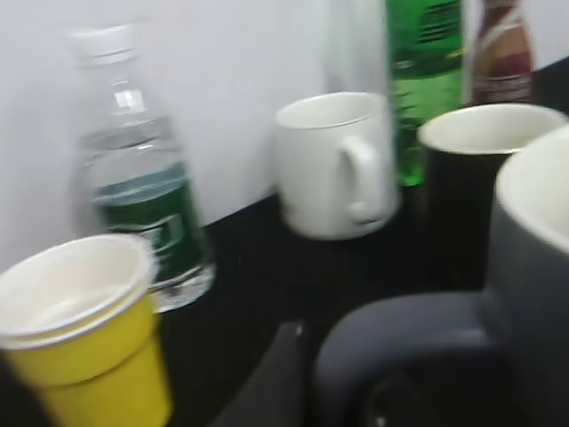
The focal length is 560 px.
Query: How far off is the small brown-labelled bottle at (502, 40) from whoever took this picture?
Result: around 457 millimetres
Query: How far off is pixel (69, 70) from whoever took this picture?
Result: around 367 millimetres
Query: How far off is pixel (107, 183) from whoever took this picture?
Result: around 322 millimetres
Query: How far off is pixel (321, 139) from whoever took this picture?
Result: around 366 millimetres
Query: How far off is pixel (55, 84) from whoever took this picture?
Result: around 364 millimetres
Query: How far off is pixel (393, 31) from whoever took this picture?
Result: around 405 millimetres
